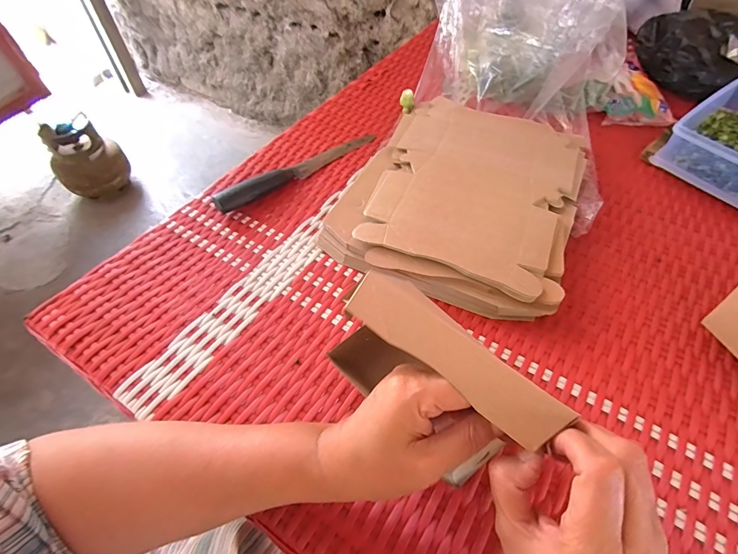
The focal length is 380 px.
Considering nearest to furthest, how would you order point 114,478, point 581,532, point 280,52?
1. point 581,532
2. point 114,478
3. point 280,52

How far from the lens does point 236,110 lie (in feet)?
6.42

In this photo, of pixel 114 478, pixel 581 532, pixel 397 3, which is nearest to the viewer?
pixel 581 532

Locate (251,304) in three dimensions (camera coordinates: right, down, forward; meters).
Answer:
(-0.121, 0.029, 0.392)

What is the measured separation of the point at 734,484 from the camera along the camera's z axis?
0.967ft

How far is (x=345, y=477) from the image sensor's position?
0.22 m

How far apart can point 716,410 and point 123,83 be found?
264.8 cm

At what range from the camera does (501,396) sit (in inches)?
8.02

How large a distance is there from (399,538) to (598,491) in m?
0.16

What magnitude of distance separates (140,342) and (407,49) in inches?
27.24

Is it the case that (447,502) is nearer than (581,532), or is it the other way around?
(581,532)

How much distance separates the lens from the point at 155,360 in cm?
35.1

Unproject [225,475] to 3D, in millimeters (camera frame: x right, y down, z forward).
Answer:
(-90, 125, 239)

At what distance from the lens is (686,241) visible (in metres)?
0.45

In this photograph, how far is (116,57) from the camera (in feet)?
6.79

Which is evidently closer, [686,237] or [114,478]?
[114,478]

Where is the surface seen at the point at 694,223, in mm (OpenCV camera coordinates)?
(400, -66, 467)

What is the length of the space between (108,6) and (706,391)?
2725 millimetres

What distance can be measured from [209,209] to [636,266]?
506 mm

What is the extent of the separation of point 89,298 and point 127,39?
231.4 centimetres

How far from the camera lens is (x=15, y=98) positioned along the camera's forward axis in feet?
4.14

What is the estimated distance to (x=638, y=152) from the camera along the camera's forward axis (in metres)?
0.55
